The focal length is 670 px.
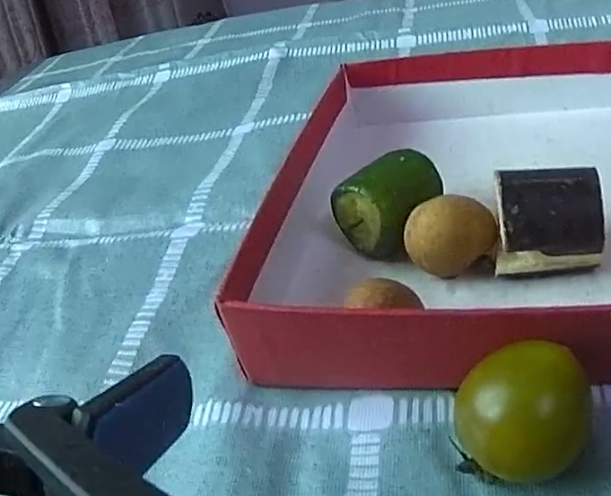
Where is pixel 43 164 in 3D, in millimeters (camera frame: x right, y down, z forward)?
(-166, -49, 398)

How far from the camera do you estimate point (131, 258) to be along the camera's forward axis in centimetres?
28.4

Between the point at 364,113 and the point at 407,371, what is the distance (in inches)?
7.19

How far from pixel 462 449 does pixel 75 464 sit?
11.2cm

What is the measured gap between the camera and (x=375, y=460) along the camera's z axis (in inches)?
6.85

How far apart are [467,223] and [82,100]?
0.374 metres

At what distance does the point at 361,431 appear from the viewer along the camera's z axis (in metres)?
0.184

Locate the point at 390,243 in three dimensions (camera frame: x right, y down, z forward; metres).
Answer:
(0.030, -0.002, 0.235)

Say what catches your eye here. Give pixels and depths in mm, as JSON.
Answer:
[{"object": "red tray", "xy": [412, 341], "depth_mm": 175}]

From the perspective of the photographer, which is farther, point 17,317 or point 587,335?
point 17,317

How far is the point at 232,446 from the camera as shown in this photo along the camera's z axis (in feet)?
0.621

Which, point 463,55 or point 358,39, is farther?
point 358,39

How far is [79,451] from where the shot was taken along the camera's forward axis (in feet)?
0.296

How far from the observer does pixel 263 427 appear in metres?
0.193

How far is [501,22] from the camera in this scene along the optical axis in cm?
44.1

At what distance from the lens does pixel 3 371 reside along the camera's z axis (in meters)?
0.239

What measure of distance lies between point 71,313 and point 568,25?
35.3 cm

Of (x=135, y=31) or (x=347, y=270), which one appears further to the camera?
(x=135, y=31)
